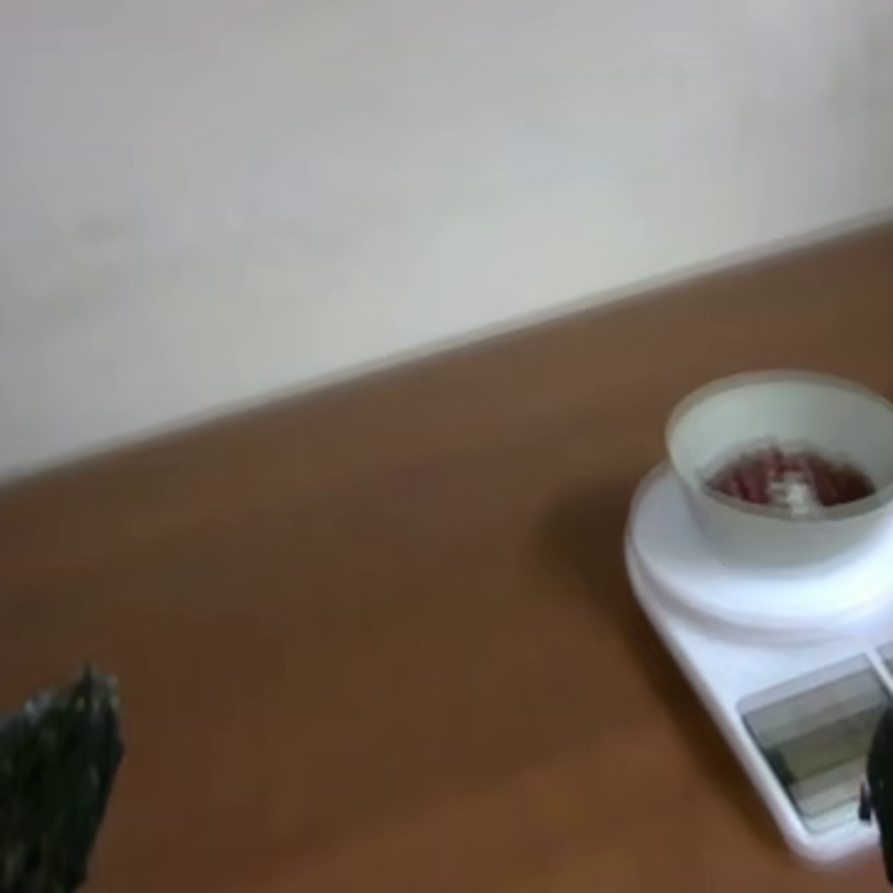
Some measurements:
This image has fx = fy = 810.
Counting only the direction the gripper points, the scale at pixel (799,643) is ahead of the jaw tips by 22.8 cm.
The gap between the jaw tips and the bowl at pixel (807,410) is about 39.2 cm.
To grasp the scale, the jaws have to slide right.
